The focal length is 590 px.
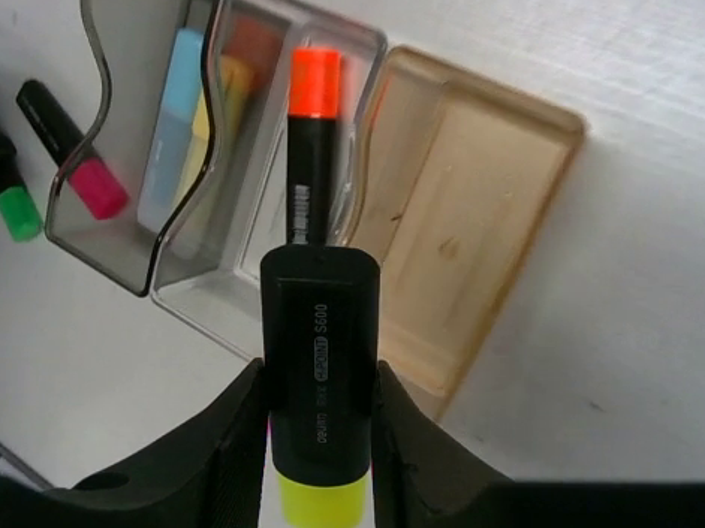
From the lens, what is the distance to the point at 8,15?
0.401m

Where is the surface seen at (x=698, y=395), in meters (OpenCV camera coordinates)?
(0.156, 0.059, 0.260)

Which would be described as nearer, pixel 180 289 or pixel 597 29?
pixel 597 29

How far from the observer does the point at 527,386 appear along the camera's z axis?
0.961ft

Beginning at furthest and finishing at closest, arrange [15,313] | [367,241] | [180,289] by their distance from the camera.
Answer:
[15,313] → [180,289] → [367,241]

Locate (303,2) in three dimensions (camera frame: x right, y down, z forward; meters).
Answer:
(-0.025, -0.134, 0.309)

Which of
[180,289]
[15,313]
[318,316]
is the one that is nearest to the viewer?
[318,316]

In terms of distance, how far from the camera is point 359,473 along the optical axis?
0.153 m

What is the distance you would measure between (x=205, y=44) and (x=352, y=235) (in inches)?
4.66

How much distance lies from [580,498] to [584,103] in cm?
25.8

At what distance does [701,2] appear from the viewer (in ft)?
0.779

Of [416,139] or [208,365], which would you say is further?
[208,365]

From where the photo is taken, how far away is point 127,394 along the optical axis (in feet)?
1.379

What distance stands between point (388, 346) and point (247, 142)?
13.8 centimetres

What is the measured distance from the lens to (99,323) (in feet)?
1.374

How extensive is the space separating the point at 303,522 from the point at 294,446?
0.030 meters

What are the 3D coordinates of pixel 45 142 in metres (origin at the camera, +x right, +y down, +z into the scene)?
(-0.203, -0.080, 0.390)

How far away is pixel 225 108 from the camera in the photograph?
320mm

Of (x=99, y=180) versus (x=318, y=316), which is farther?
(x=99, y=180)

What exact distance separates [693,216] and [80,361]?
0.409 meters

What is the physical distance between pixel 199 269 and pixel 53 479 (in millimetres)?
271

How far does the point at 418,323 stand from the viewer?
0.313m

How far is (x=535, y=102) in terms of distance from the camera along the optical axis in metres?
0.270
